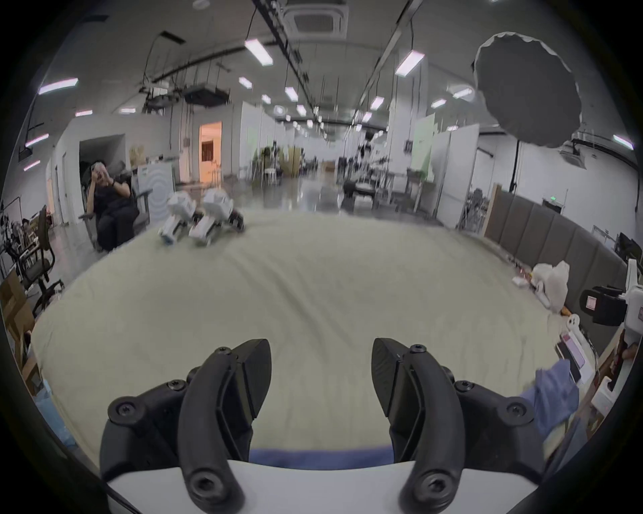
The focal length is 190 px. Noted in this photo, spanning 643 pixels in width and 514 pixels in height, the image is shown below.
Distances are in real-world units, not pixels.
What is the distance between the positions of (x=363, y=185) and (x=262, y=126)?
498.9cm

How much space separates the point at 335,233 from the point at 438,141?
3.929 m

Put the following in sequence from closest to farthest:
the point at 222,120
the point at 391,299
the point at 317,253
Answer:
the point at 391,299, the point at 317,253, the point at 222,120

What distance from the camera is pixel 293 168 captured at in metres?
6.326

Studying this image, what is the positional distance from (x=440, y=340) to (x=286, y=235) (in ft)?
1.950

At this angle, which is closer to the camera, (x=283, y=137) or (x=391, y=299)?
(x=391, y=299)

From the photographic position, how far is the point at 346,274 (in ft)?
1.618

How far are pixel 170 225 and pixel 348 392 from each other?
0.793 m

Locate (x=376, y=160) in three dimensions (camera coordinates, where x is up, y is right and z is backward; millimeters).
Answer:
(2068, 1163, -3605)

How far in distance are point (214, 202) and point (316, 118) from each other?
23.925 feet

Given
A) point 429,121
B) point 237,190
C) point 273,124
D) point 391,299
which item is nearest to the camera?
point 391,299

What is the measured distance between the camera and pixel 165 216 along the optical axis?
6.124 ft

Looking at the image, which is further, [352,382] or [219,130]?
[219,130]

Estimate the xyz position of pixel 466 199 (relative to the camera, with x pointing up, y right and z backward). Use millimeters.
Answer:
(843, 2100, -2162)

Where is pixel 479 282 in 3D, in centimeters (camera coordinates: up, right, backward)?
(-8.5, 53.8, -50.0)

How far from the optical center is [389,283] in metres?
0.471

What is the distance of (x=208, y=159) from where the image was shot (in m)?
5.632

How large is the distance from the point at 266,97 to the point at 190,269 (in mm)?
8047

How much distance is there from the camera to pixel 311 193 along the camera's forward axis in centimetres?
439.0

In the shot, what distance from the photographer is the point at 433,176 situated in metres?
3.107

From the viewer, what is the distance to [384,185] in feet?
13.724

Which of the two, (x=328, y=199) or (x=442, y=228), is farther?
(x=328, y=199)

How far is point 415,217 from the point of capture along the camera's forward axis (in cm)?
338.8
